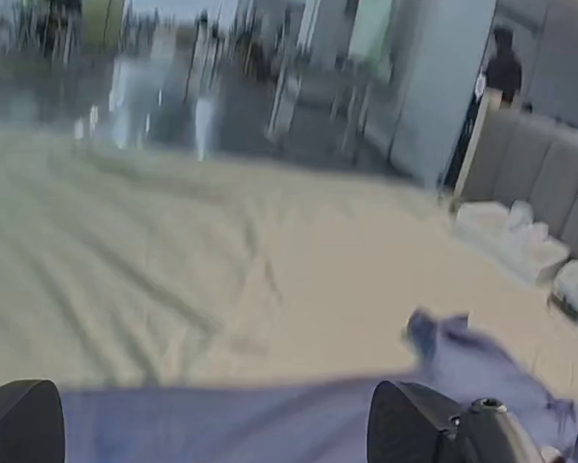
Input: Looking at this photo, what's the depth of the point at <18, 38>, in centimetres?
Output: roughly 504.6 cm
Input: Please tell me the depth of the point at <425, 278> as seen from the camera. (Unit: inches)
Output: roughly 32.6 in
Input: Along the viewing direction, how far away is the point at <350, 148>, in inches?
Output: roughly 163.5 in
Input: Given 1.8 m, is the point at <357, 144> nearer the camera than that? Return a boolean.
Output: false
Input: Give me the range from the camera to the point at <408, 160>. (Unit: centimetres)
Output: roughly 367.7 cm
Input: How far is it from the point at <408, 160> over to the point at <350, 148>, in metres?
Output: roughly 0.694 m
